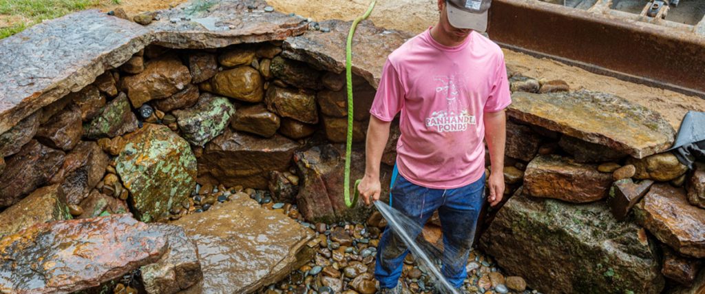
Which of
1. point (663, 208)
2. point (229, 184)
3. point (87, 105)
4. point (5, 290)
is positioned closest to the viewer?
point (5, 290)

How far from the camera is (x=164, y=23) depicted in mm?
4113

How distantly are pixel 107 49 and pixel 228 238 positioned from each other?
1.61m

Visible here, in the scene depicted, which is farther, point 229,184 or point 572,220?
point 229,184

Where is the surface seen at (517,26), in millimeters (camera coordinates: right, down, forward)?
(1554, -1135, 4801)

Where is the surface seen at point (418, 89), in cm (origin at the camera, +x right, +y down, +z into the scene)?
(31, -27, 240)

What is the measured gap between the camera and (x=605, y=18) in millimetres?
4352

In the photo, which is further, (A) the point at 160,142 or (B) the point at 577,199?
(A) the point at 160,142

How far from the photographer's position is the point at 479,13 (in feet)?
7.31

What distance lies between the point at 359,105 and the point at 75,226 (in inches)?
86.8

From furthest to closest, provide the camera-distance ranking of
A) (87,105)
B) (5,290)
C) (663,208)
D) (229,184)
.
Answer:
(229,184), (87,105), (663,208), (5,290)

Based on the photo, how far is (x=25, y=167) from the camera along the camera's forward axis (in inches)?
133

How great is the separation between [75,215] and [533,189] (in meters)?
3.26

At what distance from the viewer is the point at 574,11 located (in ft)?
14.7

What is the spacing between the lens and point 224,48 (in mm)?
4320

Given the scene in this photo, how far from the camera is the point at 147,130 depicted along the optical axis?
4.22m

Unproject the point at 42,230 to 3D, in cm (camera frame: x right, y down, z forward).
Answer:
(-175, 47, 288)

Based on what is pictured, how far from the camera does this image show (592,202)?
3.43m

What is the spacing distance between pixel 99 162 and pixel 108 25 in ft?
3.49

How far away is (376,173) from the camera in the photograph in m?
2.68

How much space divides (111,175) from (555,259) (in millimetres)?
3379

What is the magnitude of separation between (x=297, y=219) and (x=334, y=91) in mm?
1175

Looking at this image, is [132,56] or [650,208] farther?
[132,56]
